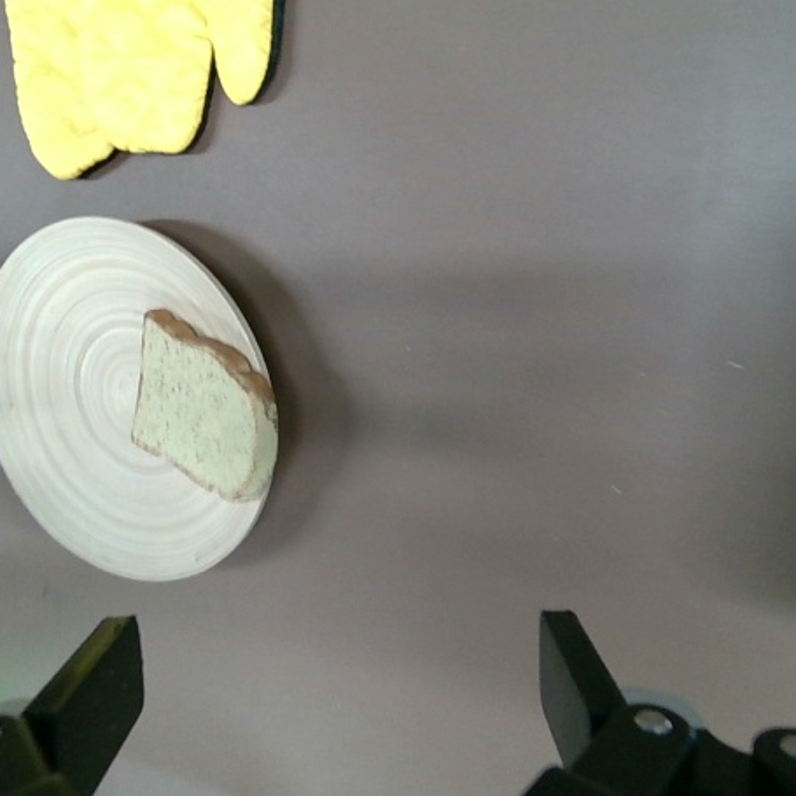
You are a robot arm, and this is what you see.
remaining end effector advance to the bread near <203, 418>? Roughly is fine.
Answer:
34 centimeters
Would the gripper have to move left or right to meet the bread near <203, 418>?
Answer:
left
